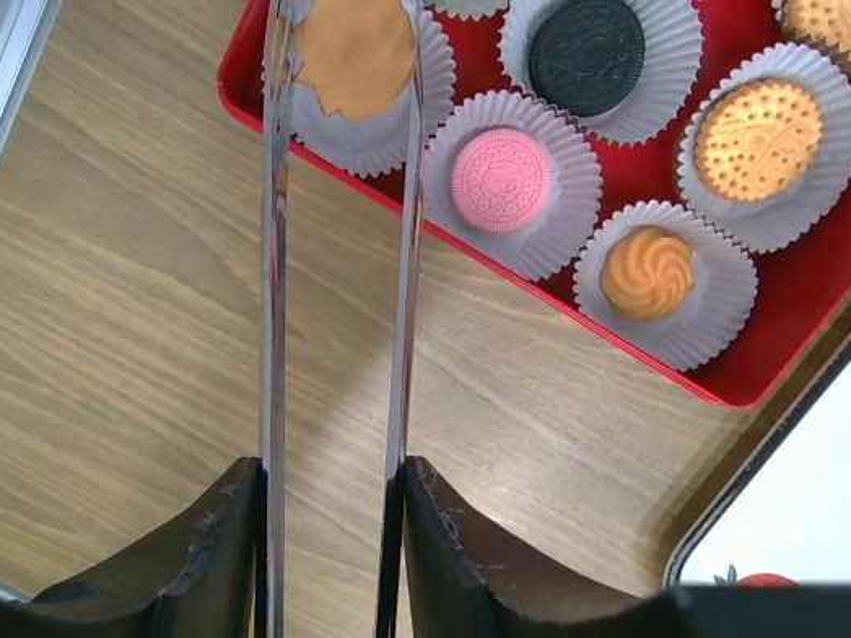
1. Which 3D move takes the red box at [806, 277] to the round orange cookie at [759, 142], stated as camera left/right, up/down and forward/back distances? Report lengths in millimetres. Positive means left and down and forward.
[+17, -58, +4]
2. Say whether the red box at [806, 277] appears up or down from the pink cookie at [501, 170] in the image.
down
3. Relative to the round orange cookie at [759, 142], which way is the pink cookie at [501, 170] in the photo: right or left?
left
